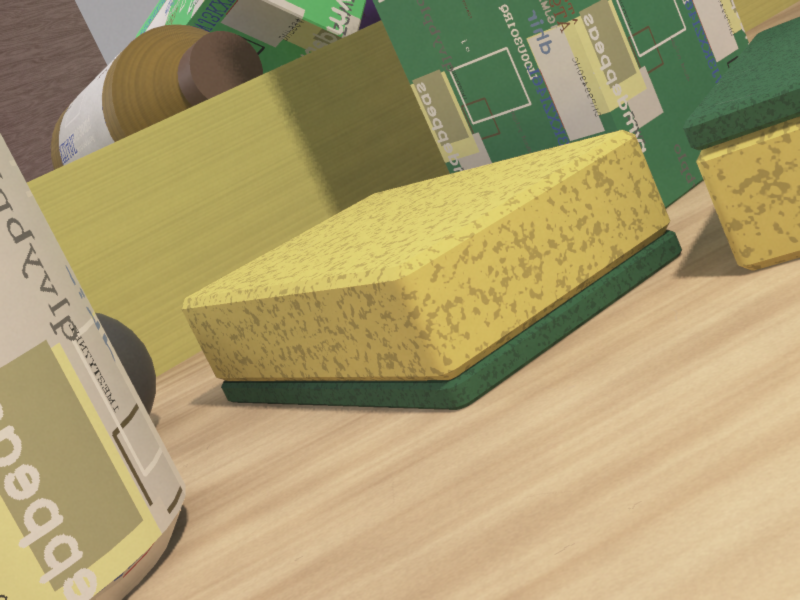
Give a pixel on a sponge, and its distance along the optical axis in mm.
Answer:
(438, 282), 225 mm

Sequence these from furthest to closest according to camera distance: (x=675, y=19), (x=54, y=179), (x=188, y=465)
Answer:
(x=54, y=179)
(x=675, y=19)
(x=188, y=465)

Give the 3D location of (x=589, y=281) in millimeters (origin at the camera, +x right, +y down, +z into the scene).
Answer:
(39, -4, 247)

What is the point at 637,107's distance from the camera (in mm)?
303

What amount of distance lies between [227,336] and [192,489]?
0.162 ft

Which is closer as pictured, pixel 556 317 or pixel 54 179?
pixel 556 317

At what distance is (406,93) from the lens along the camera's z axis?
0.46m

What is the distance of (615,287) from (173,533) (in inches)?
4.05

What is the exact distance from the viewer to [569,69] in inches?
11.78

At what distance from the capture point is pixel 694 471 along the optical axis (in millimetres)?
162

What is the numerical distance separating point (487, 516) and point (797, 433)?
0.05 metres

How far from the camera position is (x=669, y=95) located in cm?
31.2

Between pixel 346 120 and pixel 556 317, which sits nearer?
pixel 556 317

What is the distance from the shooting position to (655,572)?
14.2 cm

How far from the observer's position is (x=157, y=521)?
21.7 centimetres

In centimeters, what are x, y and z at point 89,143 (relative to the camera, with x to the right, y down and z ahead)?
(-13.2, -6.7, 50.8)

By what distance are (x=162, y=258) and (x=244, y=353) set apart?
120 mm

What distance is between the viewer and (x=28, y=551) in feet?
0.64
